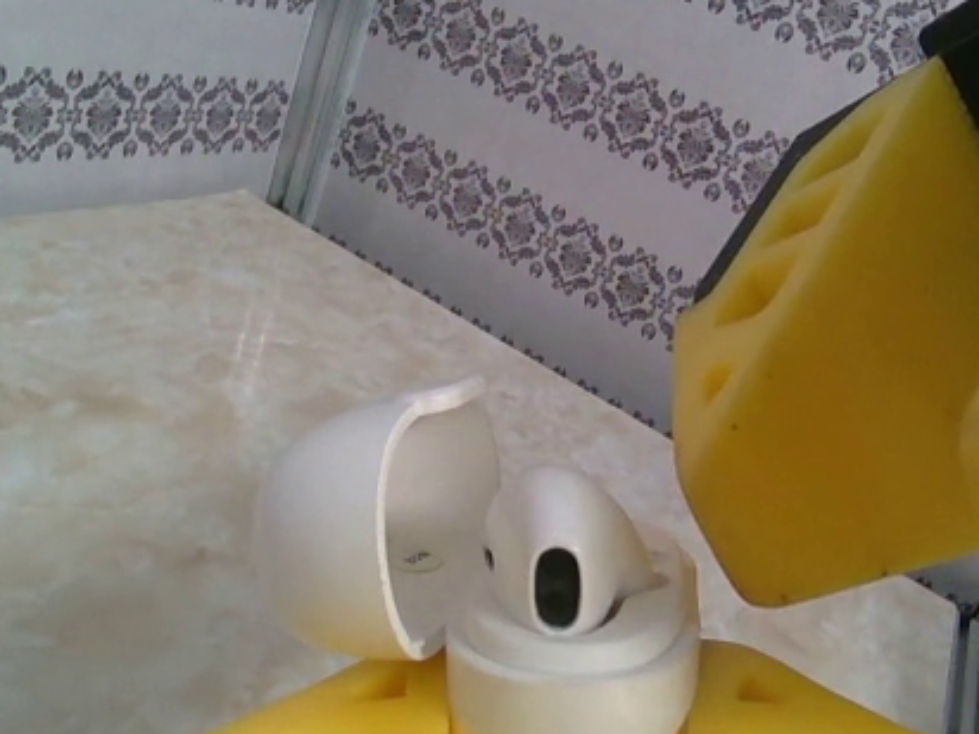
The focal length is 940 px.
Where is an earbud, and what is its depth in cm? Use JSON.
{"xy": [564, 554], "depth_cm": 7.1}
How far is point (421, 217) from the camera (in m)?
0.889
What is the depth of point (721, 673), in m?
0.081
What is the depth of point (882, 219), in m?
0.097
